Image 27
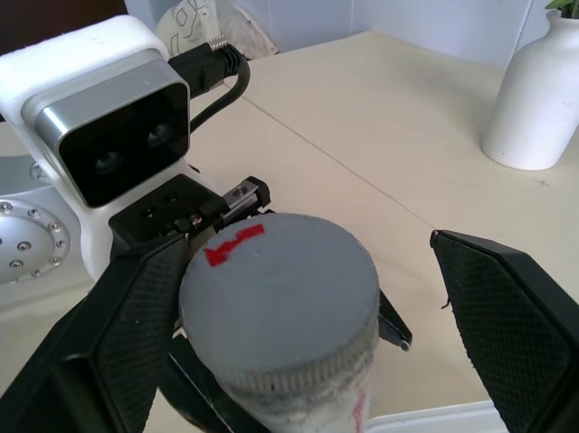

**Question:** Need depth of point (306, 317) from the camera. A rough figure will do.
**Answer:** 75 millimeters

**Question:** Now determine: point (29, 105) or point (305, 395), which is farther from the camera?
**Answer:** point (29, 105)

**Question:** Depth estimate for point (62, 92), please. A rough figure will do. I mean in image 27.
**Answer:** 97 millimeters

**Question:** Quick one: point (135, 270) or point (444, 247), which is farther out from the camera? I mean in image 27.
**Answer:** point (444, 247)

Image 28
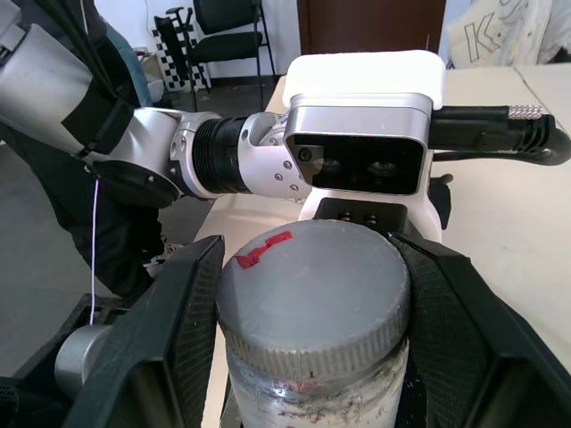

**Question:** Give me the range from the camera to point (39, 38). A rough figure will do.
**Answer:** 216 millimeters

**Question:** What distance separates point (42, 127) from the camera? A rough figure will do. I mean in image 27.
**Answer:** 95 millimeters

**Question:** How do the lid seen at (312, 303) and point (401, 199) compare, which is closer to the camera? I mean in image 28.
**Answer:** the lid seen at (312, 303)

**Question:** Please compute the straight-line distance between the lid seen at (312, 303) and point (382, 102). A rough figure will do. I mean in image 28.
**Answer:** 65 millimeters

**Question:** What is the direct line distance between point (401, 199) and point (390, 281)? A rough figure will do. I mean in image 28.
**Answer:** 63 millimeters

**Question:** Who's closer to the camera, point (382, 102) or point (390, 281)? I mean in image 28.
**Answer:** point (390, 281)

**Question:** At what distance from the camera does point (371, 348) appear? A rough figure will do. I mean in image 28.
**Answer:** 73 millimeters

